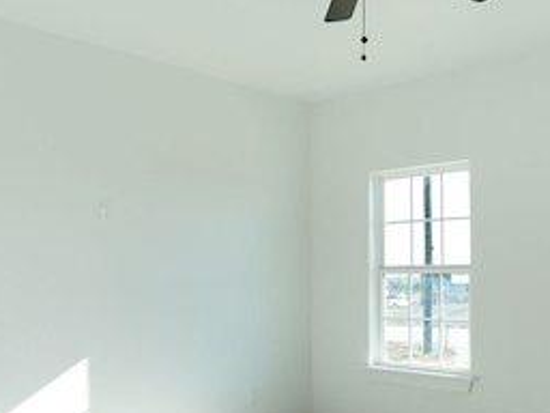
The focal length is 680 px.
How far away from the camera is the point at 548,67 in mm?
4092

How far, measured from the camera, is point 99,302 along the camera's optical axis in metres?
4.22

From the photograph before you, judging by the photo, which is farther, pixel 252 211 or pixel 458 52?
pixel 252 211

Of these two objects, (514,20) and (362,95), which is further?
(362,95)

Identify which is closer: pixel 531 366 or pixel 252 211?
pixel 531 366

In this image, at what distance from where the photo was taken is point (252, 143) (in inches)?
203

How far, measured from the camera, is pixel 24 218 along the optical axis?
3.97 meters

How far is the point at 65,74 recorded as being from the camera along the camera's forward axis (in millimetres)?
4207

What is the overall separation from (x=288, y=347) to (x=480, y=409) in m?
1.61

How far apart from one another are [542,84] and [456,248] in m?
1.20

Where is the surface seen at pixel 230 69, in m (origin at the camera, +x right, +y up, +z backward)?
(-0.27, 0.90, -4.77)

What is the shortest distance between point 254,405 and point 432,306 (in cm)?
151

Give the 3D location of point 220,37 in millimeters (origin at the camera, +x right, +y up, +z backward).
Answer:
(-297, 959, -4135)

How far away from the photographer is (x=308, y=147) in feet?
18.3

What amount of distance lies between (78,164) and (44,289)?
0.76m

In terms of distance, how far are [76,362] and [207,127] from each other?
182 centimetres

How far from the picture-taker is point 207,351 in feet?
15.4

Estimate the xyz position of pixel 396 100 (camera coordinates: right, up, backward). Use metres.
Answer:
(0.89, 0.76, -4.96)

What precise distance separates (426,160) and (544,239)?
1.06 meters

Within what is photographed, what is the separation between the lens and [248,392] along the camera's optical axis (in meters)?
4.91

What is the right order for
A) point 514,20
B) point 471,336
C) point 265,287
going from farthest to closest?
point 265,287 > point 471,336 > point 514,20

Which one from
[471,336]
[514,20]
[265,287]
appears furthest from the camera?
[265,287]

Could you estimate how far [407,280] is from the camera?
16.1 feet
